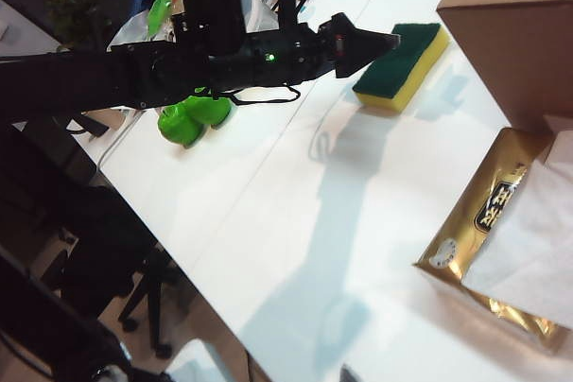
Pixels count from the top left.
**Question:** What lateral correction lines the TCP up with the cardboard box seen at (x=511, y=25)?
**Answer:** Right: 140 mm.

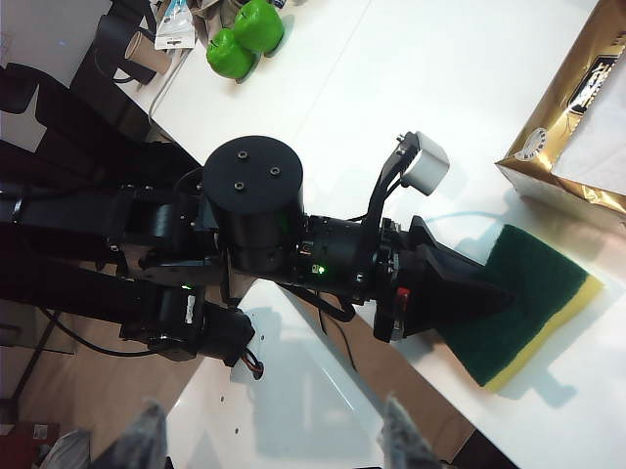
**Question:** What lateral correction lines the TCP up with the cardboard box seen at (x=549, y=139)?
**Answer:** Right: 151 mm.

